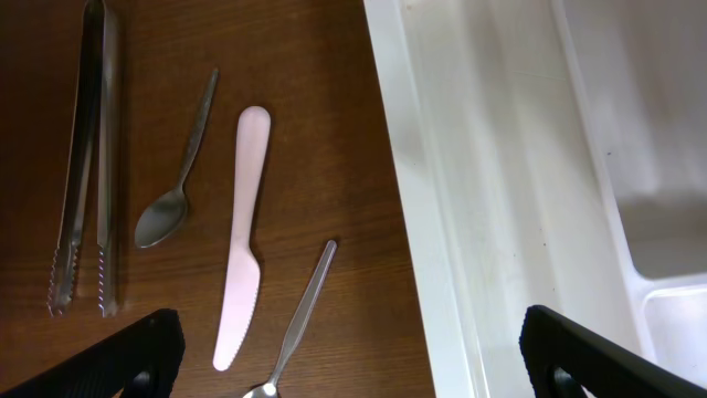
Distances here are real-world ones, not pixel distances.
Distance from point (566, 45) to point (60, 209)?
=> 37.2 centimeters.
From the camera's point of view, is point (97, 18) more than 60 centimeters away? Write 1 for yes and 0 for no.
=> 0
Which of these two is further from the camera: point (60, 209), point (689, 142)?
=> Point (60, 209).
Measure point (97, 18) to point (295, 177), straight line.
=> 20.7 centimeters.
What's the distance to point (302, 302) from the camera position?
=> 23.1 centimeters.
Let me check the distance from point (689, 142) to point (166, 301).
=> 33.9 centimeters.
Tell me the distance from the viewpoint to point (166, 301).
=> 24.7 centimeters.
